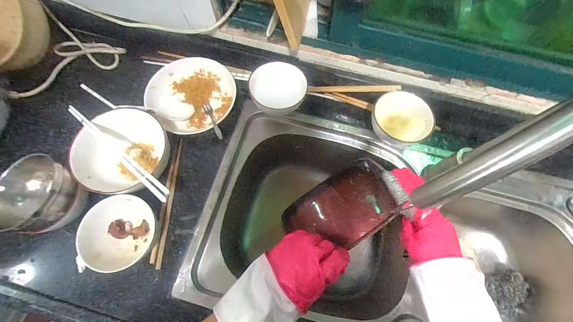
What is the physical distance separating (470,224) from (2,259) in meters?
0.908

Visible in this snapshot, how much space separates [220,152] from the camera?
501 millimetres

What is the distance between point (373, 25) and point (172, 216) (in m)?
0.481

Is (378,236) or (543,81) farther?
(378,236)

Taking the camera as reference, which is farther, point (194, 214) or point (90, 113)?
point (90, 113)

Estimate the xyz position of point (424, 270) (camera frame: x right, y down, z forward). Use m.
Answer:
(0.185, 0.146, 0.340)

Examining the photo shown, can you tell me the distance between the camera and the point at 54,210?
0.391 metres

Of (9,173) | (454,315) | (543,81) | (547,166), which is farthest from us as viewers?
(547,166)

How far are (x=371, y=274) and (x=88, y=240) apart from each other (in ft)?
1.734

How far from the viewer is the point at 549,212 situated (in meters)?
0.473

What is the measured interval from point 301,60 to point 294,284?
0.406m

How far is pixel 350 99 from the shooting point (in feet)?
1.740

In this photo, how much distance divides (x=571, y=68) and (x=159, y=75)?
2.405 ft

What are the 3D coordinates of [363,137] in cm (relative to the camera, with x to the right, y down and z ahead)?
(15.9, -4.9, 52.2)

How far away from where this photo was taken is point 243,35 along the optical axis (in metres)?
0.504

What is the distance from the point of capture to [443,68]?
45.4cm

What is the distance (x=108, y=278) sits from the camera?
42.1 centimetres

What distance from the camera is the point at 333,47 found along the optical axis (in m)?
0.483

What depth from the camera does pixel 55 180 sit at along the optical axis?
1.259 ft

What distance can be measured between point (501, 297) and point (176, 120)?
2.561 ft

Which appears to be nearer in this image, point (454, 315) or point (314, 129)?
point (454, 315)

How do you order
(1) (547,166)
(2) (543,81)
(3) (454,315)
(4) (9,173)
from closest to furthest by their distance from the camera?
(3) (454,315), (4) (9,173), (2) (543,81), (1) (547,166)

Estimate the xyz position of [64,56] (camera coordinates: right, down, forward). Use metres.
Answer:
(-0.472, -0.222, 0.554)
